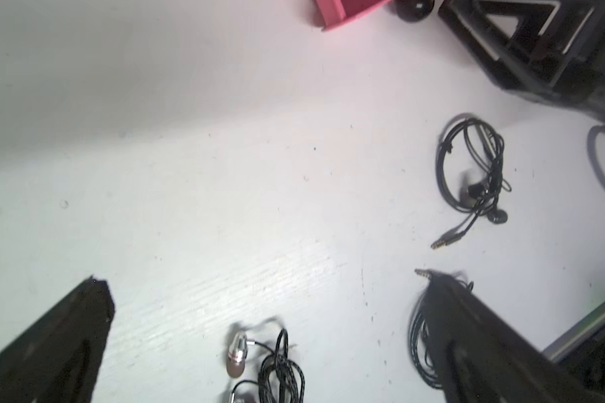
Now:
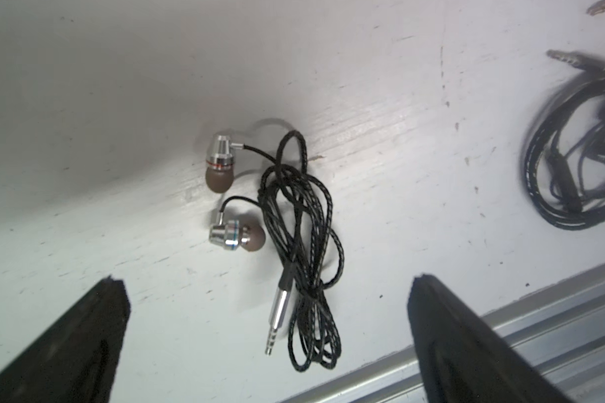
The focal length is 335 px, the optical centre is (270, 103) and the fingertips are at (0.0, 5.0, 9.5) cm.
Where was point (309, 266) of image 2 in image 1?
out of view
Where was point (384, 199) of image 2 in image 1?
[332, 373]
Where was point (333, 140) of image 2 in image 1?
[303, 330]
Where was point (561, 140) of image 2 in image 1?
[428, 325]
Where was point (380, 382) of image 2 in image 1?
out of view
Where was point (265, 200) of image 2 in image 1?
[262, 381]
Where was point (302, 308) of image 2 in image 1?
out of view
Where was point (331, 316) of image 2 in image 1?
out of view
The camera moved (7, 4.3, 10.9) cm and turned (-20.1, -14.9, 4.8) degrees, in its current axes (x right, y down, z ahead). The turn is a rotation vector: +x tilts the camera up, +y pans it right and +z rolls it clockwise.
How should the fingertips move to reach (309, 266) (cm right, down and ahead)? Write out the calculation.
Match in image 1: out of view, so can't triangulate
Depth by eye ≈ 15.3 cm
Right of the camera ≈ 1.8 cm
Down from the camera ≈ 7.0 cm
Offset = (right, down, depth) - fingertips = (1.8, 7.0, 15.3) - (0.0, 5.0, 9.5) = (1.8, 2.0, 5.8) cm
If I closed now, would that point be between the fingertips? no
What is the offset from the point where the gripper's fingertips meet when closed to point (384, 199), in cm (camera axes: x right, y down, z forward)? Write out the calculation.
Match in image 1: (332, 373)
Lens distortion: small
Corrected for the turn = (332, 373) rotated by (20.1, 14.9, -4.8) degrees = (424, 222)
Disparity in x = 424 - 384 = 40 px
Pixels from centre = 424 - 270 = 154 px
Depth = (focal length · move right - pixels from centre · move ahead) / disparity = (335 · 7 - 154 · 10.9) / 40 = (2345 - 1678.6) / 40 = 666.4 / 40 = 16.7 cm
Right of the camera ≈ 5.7 cm
Down from the camera ≈ 4.5 cm
Offset = (right, down, depth) - fingertips = (5.7, 4.5, 16.7) - (0.0, 5.0, 9.5) = (5.7, -0.5, 7.2) cm
If I closed now, would that point be between the fingertips? no
